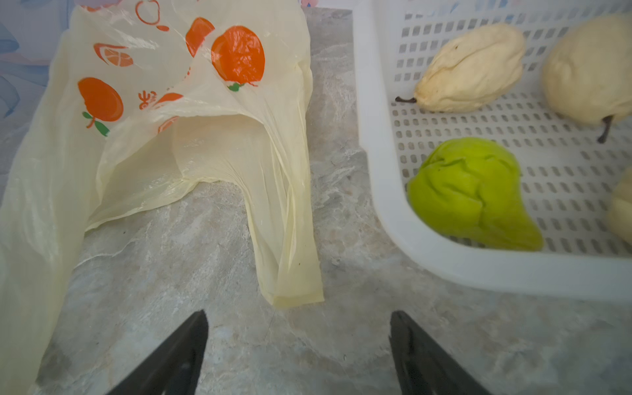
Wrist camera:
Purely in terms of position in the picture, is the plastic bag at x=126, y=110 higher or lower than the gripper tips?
Higher
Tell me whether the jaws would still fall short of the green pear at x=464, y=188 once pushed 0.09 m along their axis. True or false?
False
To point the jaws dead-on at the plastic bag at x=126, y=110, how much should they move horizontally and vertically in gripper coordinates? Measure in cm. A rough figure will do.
17 cm to the left, then 6 cm up
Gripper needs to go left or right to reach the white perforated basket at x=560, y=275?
Right
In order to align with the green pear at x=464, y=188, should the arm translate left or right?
Right
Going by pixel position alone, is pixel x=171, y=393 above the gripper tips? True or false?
False
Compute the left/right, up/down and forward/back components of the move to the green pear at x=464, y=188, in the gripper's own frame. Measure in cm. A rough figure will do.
10 cm to the right, then 3 cm up, then 7 cm forward
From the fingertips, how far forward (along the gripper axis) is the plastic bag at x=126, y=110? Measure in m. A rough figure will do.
Approximately 0.16 m
